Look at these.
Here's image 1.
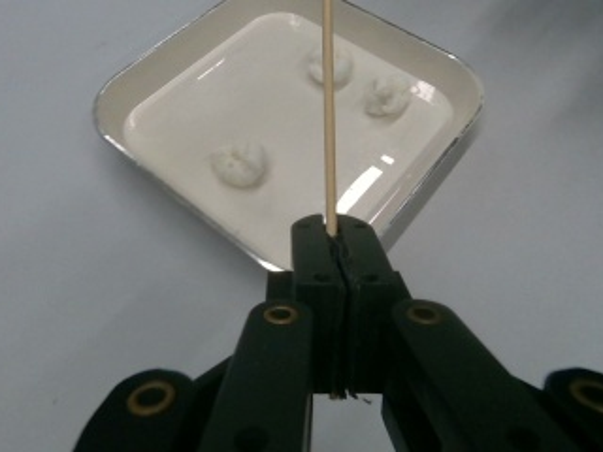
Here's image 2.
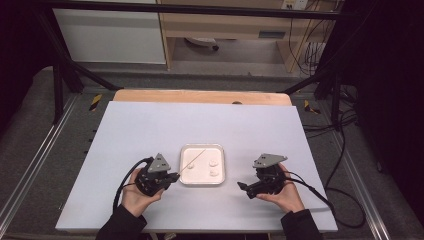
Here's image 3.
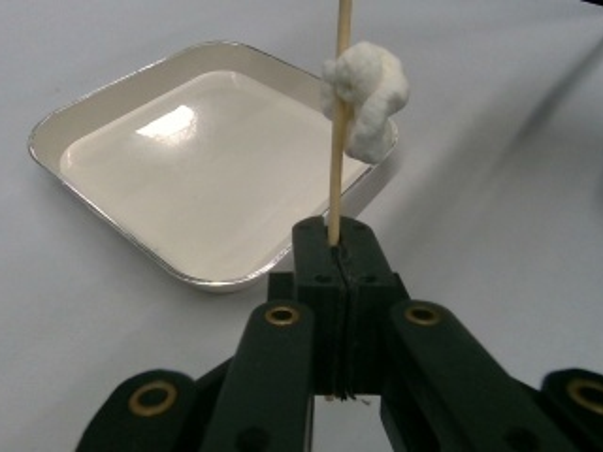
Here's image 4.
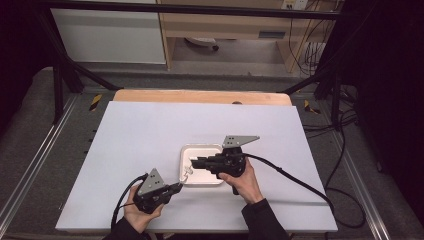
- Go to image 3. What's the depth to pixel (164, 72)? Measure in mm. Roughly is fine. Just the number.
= 251
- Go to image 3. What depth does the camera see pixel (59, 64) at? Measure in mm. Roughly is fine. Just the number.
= 272
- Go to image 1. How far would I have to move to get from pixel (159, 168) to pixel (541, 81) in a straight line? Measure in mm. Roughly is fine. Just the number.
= 214
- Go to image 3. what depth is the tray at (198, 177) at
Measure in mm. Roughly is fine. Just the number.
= 211
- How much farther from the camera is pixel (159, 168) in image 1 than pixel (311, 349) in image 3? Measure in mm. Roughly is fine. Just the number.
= 130
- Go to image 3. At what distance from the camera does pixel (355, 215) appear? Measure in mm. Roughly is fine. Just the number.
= 206
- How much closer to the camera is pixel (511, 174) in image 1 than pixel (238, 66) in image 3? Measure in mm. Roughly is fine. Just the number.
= 70
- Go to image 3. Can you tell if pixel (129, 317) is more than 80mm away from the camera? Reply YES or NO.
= YES.
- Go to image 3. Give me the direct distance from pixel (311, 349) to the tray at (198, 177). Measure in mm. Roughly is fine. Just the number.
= 162
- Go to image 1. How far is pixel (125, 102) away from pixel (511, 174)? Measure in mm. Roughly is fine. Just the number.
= 196
